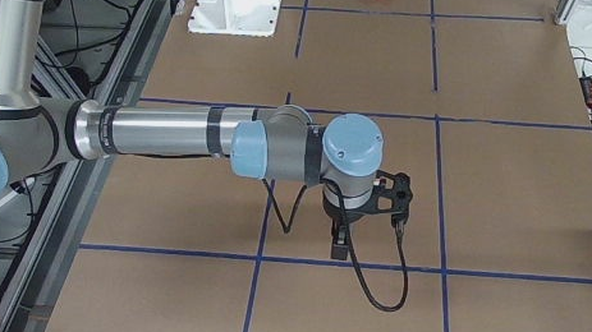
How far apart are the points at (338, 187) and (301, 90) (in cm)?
69.6
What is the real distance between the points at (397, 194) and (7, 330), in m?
1.70
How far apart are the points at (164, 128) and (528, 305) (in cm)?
78.8
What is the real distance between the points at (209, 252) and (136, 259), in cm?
15.6
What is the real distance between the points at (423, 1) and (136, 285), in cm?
112.6
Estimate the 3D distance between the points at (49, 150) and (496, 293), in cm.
85.7
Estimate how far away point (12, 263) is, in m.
1.76
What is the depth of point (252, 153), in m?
0.59
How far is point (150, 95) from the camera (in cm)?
127.7
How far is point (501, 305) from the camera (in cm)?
96.7
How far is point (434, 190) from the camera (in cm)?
111.8
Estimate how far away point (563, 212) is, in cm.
108.8
